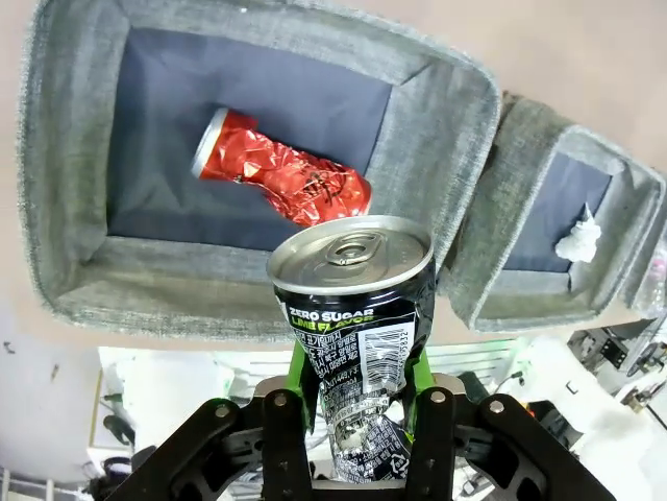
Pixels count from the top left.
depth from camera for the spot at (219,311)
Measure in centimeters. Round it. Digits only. 27
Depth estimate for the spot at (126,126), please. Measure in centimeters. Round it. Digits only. 23
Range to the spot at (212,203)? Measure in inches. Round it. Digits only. 11
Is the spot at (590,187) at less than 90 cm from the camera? Yes.
